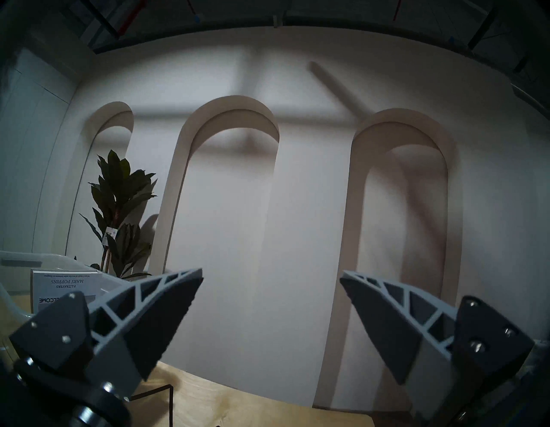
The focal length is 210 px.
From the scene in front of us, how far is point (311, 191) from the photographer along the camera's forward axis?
1.352 m

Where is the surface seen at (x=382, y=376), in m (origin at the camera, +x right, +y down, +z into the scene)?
(0.768, 1.139, 1.252)

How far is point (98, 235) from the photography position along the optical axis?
1290 millimetres

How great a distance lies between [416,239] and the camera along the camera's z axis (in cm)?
137.8

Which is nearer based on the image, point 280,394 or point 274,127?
point 280,394

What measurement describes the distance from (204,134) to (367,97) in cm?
132.3

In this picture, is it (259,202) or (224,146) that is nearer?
(259,202)

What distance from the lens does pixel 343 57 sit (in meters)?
1.484

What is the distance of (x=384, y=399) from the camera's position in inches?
47.75

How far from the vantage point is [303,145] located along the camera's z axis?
4.630ft

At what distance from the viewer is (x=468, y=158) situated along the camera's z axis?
122.2 centimetres

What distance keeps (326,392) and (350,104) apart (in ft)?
6.665

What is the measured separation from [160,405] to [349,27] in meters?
2.523

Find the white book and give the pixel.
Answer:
[60, 286]

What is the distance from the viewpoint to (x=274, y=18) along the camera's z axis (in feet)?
5.051

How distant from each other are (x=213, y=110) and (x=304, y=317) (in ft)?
5.569

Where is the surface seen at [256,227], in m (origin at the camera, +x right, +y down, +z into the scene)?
(-0.117, 0.107, 1.545)

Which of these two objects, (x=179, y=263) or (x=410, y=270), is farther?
(x=179, y=263)
